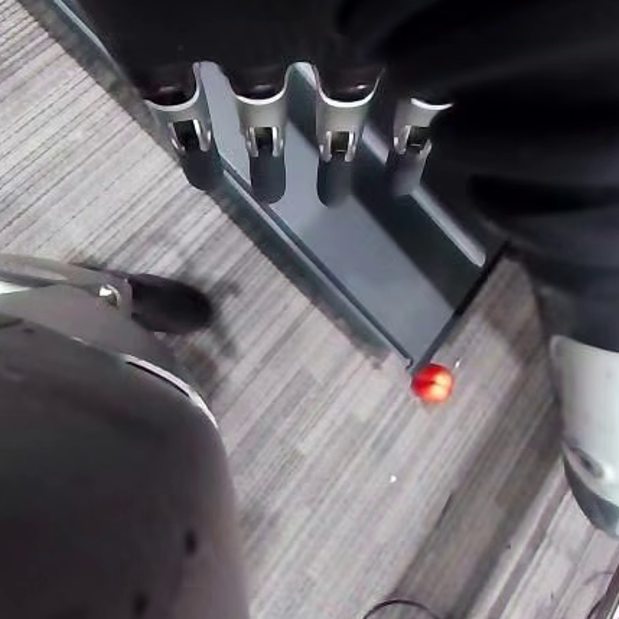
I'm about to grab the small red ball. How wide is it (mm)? 59 mm
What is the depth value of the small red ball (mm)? 665 mm
